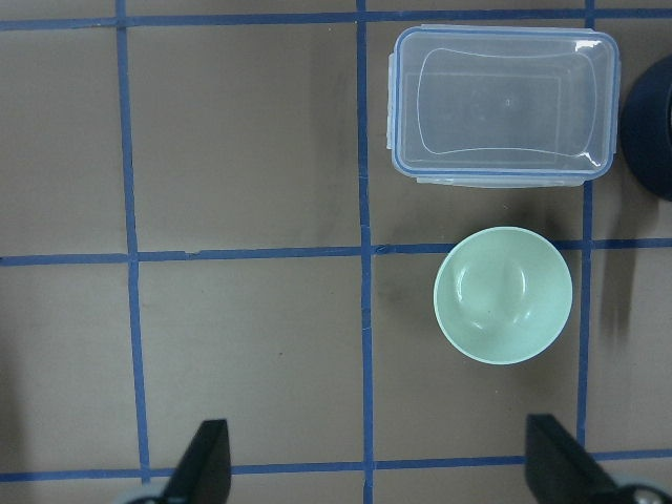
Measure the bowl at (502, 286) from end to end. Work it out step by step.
Real size ≈ 13.2 cm
Endpoints: (434, 295), (571, 295)
Size in pixels = 571 - 434 = 137 px
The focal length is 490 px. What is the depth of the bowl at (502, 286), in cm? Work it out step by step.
Depth = focal length · real size / size in pixels = 490 · 13.2 / 137 = 47.2 cm
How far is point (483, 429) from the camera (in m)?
0.54
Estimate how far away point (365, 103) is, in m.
0.50
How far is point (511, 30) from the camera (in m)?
0.42
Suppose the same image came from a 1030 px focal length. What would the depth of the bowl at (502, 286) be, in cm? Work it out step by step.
Depth = focal length · real size / size in pixels = 1030 · 13.2 / 137 = 99.2 cm
